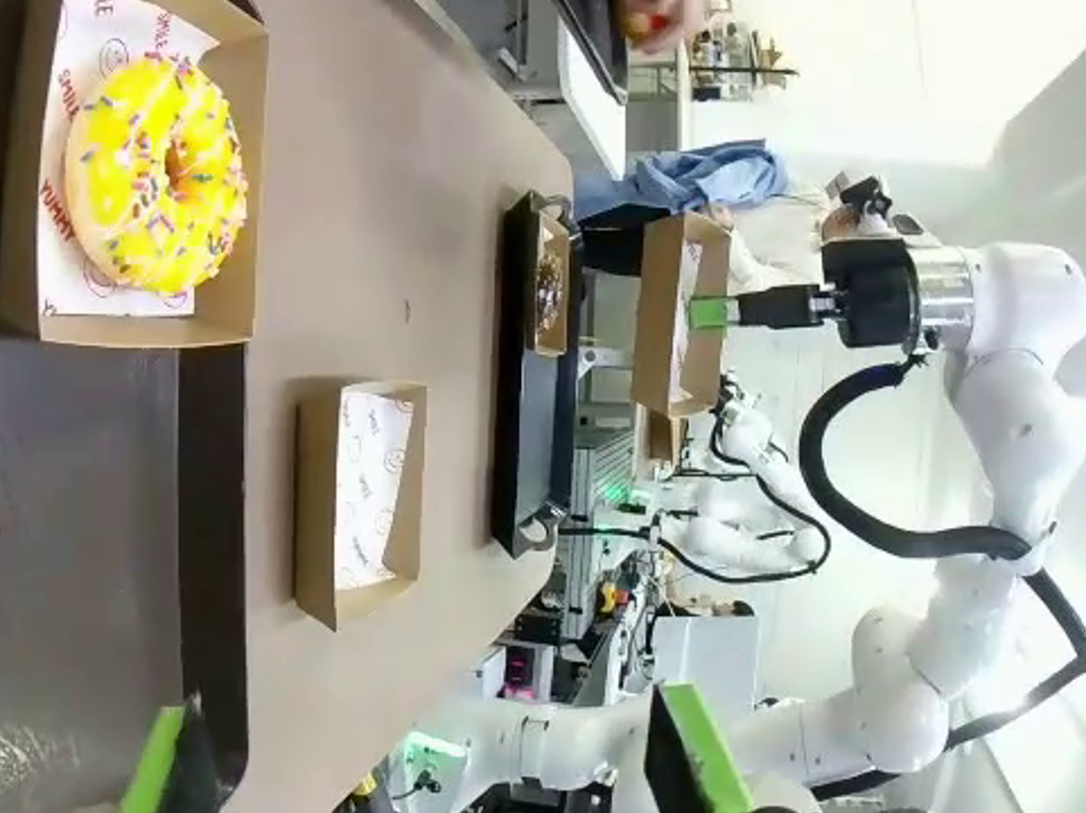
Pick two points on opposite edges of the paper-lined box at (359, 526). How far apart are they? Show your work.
True span ≈ 15.2 cm
Opposite edges: (358, 615), (362, 383)
Span in pixels = √((362 - 358)² + (615 - 383)²) = 232 px
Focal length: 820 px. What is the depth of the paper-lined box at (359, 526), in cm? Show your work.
Distance from the camera = focal length × true span / span in pixels = 820 × 15.2 / 232 = 53.7 cm
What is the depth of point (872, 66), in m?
3.999
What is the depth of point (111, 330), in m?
0.286
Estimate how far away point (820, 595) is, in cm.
413.5
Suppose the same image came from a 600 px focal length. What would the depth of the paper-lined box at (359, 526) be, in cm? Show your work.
Distance from the camera = focal length × true span / span in pixels = 600 × 15.2 / 232 = 39.3 cm
